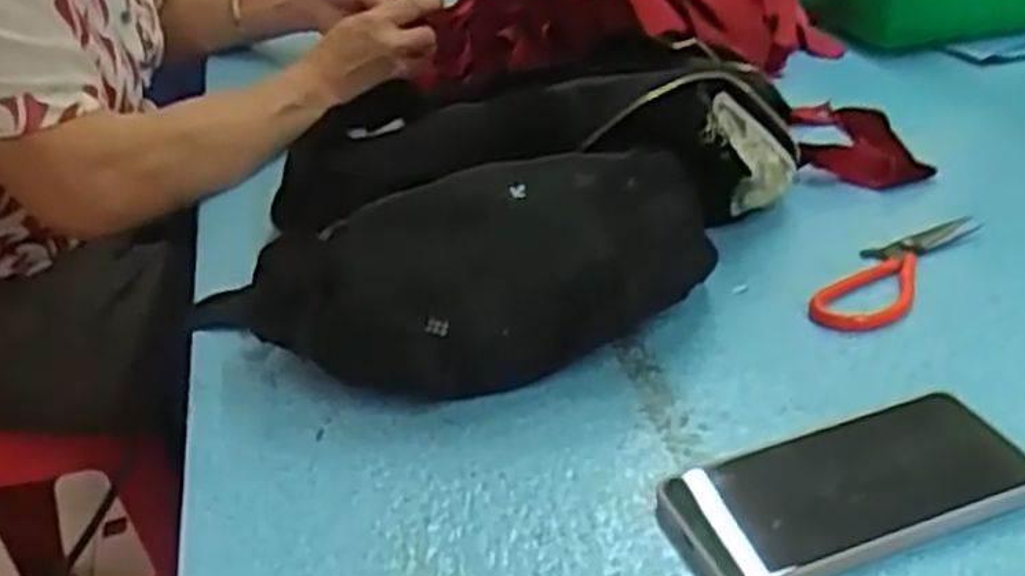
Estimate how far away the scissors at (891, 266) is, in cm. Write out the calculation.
Opposite edges: (829, 330), (962, 216)
Actual span parallel to the image plane: about 10.9 cm
Apparent span = sqrt((962 - 829)^2 + (330 - 216)^2) = 175 px
Focal length: about 1020 px
Distance from the camera = focal length * actual span / apparent span = 1020 * 10.9 / 175 = 63.5 cm
